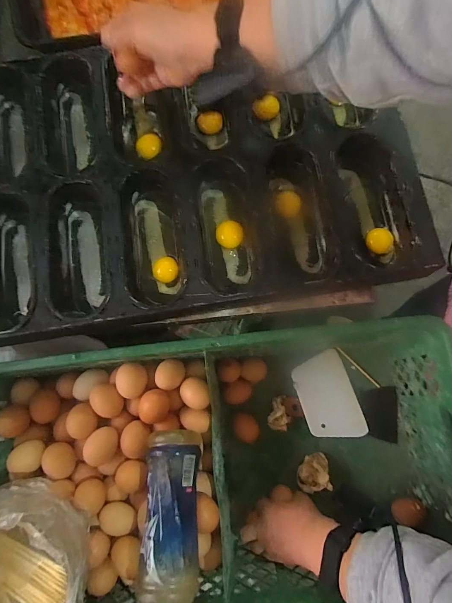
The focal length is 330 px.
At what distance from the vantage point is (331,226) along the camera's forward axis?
15.88 inches

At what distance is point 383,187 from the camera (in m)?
0.437

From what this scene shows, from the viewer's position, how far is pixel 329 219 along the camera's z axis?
0.406 meters

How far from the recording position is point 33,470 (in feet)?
1.477

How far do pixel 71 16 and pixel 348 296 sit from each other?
0.594 metres

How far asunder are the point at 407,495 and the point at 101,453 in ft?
1.584

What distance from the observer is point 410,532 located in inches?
12.42

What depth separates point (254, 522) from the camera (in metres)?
0.462

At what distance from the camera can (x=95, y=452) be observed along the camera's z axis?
440mm

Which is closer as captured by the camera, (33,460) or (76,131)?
(33,460)

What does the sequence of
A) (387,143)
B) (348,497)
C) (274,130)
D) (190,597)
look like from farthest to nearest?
(274,130)
(387,143)
(348,497)
(190,597)

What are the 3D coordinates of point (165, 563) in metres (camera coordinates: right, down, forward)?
(-0.065, 0.286, 0.339)

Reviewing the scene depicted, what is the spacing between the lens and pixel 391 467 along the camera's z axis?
51.7 cm

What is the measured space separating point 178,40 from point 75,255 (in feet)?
0.925

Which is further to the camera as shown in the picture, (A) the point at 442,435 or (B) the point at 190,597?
(A) the point at 442,435

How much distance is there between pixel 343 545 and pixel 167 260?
1.299ft

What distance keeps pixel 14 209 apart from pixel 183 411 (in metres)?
0.369

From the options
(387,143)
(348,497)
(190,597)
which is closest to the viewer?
(190,597)

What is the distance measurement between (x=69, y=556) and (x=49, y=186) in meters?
0.433

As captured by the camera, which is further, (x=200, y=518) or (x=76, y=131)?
(x=76, y=131)

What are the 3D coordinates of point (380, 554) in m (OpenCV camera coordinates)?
(0.150, 0.246, 0.297)

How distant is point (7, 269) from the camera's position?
18.12 inches

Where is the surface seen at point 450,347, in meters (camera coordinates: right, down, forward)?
(0.285, 0.061, 0.399)
